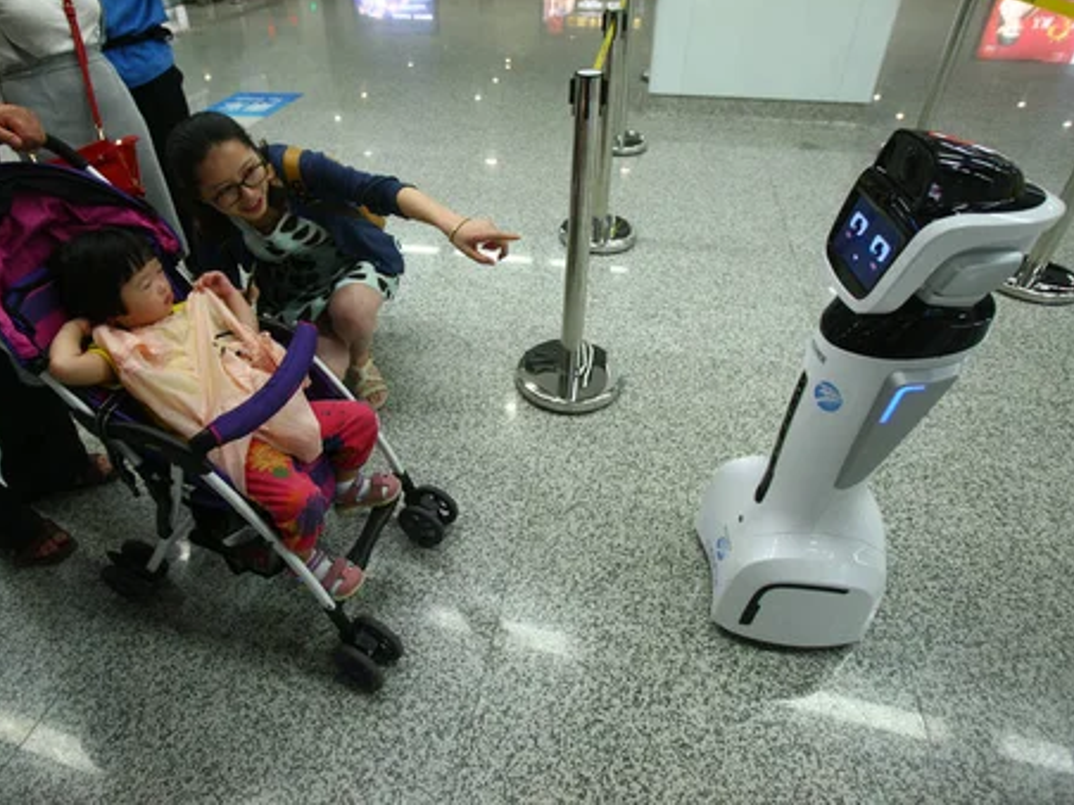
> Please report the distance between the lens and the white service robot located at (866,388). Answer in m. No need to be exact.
Approximately 1.15 metres.
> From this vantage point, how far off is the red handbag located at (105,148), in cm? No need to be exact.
162 centimetres or so.
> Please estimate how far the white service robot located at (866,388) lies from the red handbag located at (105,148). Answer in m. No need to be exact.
Somewhere around 1.49 metres.
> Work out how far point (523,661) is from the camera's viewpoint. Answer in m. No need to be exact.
Point (523,661) sits about 1.42 metres away.
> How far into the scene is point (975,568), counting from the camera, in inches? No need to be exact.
The camera is 60 inches from point (975,568).
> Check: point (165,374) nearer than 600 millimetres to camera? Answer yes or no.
No
